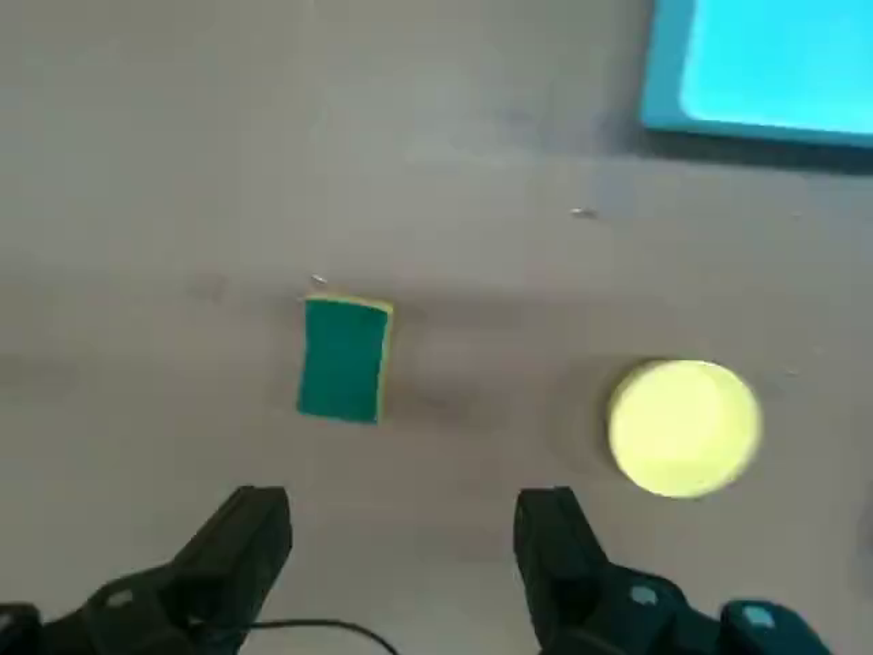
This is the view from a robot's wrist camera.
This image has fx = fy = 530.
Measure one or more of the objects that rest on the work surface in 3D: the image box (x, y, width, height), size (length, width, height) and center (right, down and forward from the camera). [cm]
1. yellow round lid: [608, 360, 153, 138], [12.1, 11.0, 4.2], [20.6, 8.3, 44.8] cm

